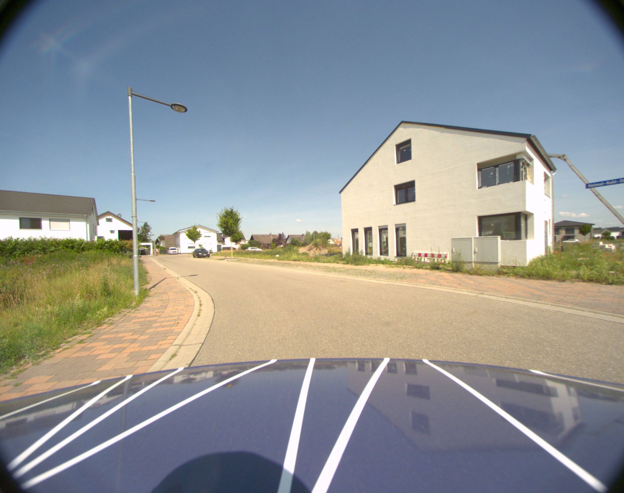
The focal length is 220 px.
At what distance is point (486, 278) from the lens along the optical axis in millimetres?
8007

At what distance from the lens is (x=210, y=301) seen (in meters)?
6.93

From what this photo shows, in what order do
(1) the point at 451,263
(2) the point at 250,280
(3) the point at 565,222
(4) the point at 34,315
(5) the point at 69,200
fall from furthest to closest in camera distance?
(3) the point at 565,222 > (5) the point at 69,200 > (2) the point at 250,280 > (1) the point at 451,263 > (4) the point at 34,315

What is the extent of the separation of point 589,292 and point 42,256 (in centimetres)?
2745

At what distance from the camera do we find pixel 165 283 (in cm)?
1037

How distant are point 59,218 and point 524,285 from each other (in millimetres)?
41907

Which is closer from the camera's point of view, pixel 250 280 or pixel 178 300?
pixel 178 300

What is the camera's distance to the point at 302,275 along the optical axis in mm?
11249

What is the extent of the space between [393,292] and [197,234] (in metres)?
39.0

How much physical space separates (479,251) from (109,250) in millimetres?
27204

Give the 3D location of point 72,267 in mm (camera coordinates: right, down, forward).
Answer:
(-13280, 1040, 12064)

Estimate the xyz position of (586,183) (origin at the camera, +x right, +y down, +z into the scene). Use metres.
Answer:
(14.60, -3.49, 11.71)

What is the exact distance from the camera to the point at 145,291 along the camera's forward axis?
8634mm

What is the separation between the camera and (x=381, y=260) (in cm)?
1635

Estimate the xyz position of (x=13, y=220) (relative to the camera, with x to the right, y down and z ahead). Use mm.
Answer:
(-32749, -3159, 23960)

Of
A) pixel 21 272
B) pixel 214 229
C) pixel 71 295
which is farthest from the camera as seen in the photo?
pixel 214 229

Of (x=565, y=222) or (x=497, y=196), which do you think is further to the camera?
(x=565, y=222)

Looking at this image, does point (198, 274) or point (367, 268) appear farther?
point (198, 274)

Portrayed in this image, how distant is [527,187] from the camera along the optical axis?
10.1m

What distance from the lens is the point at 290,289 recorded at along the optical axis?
8.06 metres

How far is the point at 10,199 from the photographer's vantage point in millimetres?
26070

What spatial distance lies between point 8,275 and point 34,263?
3363mm

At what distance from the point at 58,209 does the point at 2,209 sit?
404 cm
